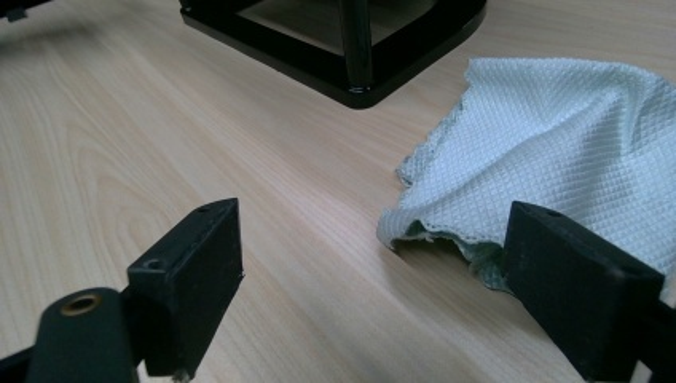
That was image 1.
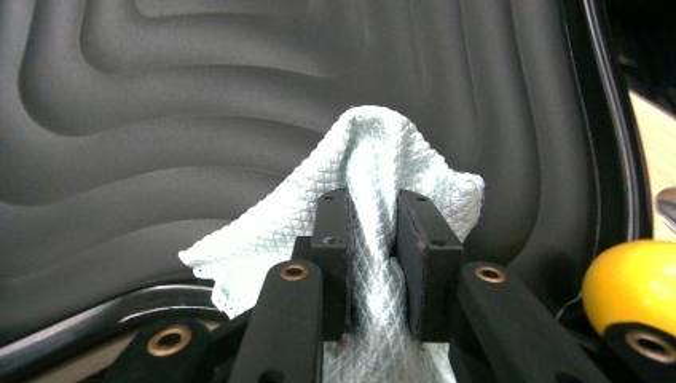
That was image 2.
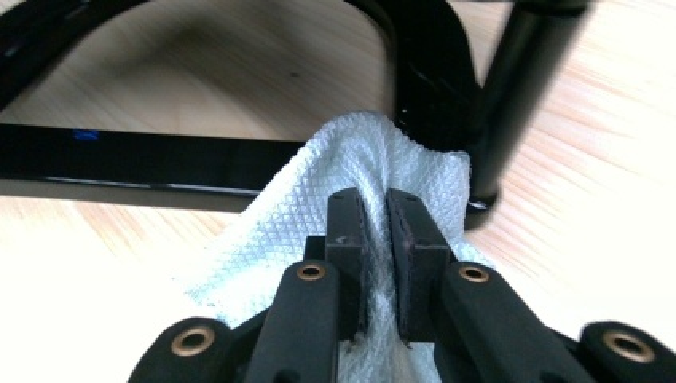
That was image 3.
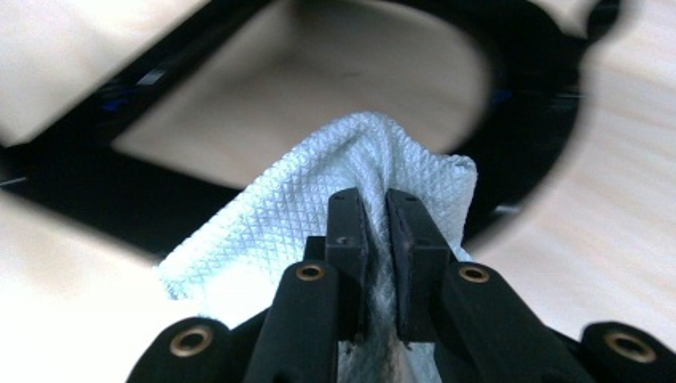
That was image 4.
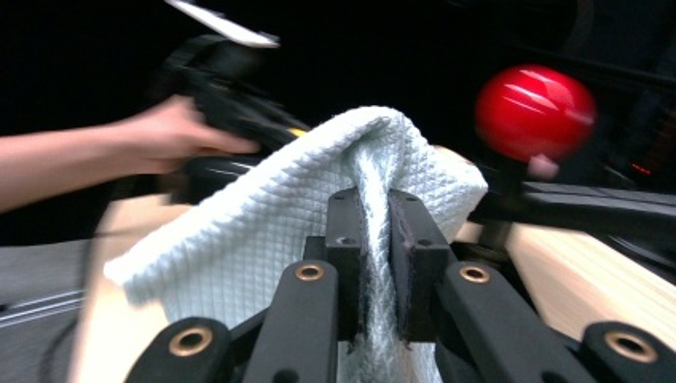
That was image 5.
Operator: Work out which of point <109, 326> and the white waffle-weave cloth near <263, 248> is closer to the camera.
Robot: white waffle-weave cloth near <263, 248>
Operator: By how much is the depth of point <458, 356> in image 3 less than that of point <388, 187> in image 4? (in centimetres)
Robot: 4.6
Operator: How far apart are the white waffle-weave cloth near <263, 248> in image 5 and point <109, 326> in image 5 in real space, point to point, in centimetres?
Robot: 30.0
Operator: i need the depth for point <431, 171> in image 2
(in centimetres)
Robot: 11.3
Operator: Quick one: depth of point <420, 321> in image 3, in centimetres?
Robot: 7.6
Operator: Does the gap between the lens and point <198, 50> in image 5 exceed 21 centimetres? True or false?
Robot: True
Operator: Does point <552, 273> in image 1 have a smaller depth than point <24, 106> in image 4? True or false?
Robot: True
